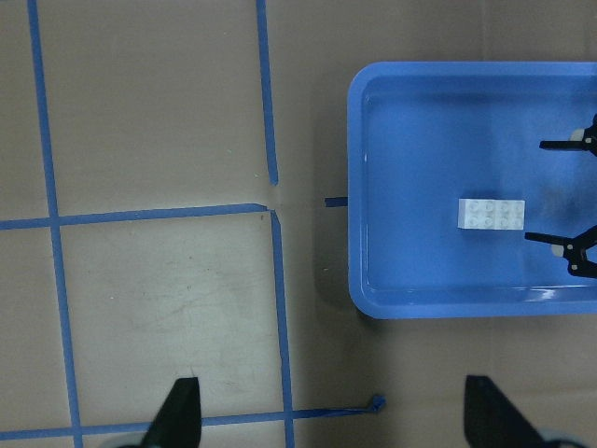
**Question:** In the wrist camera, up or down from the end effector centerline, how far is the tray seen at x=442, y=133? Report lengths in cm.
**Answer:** 12.5 centimeters up.

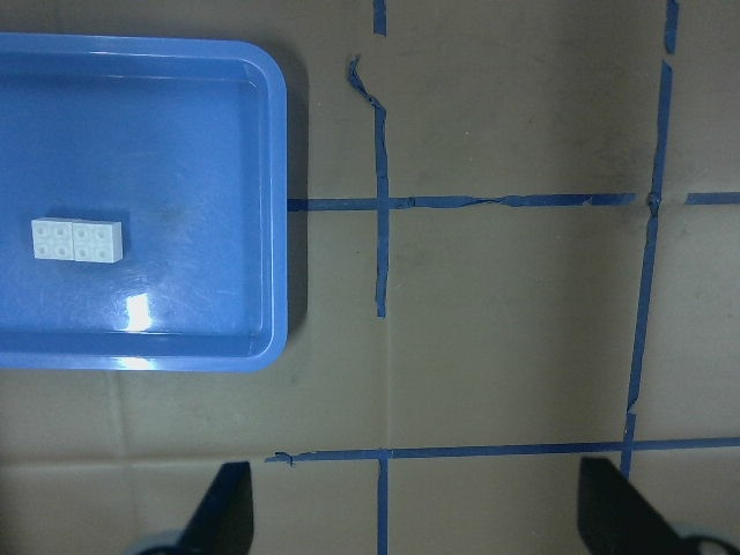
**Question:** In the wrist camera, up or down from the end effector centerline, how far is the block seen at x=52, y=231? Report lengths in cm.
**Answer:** 7.0 centimeters up.

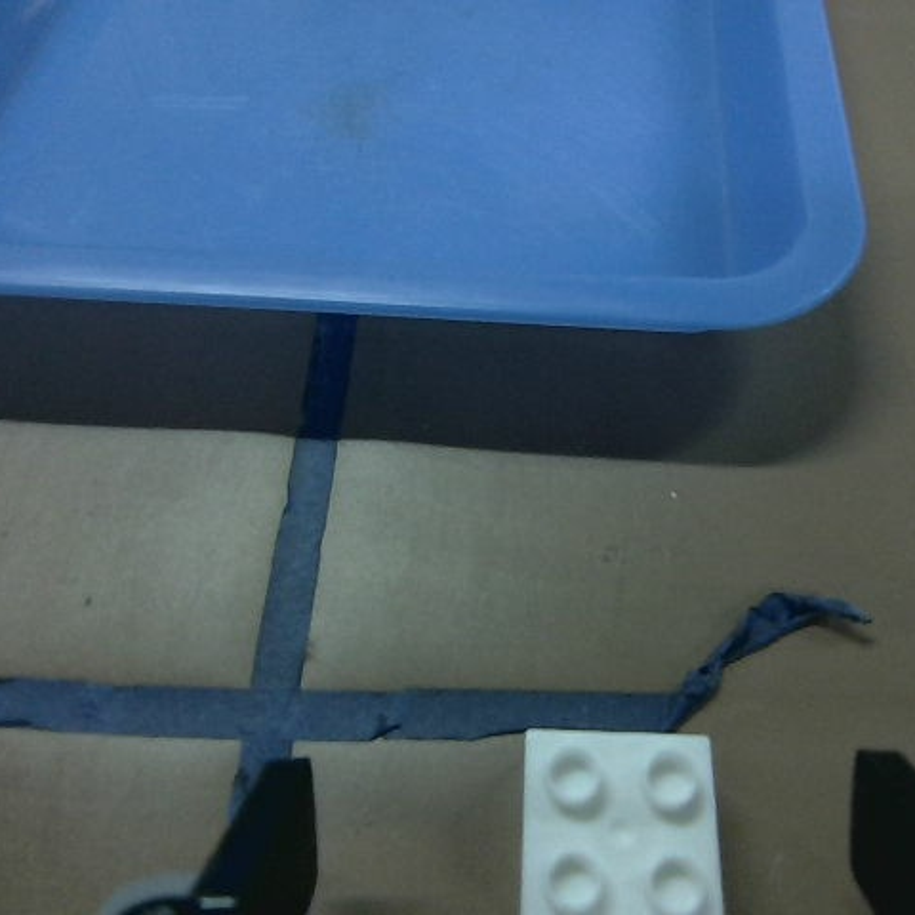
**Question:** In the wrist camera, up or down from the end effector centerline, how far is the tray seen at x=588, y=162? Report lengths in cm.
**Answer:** 13.5 centimeters up.

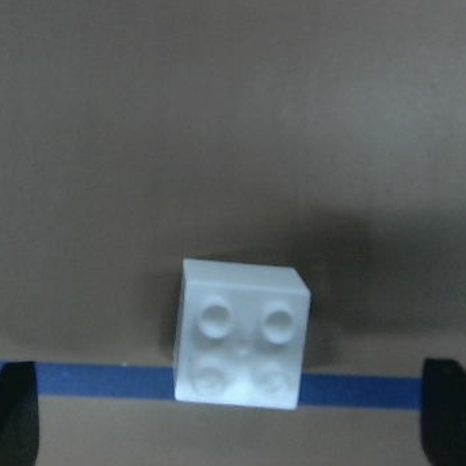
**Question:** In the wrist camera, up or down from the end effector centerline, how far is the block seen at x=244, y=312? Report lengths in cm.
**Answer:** 1.6 centimeters up.

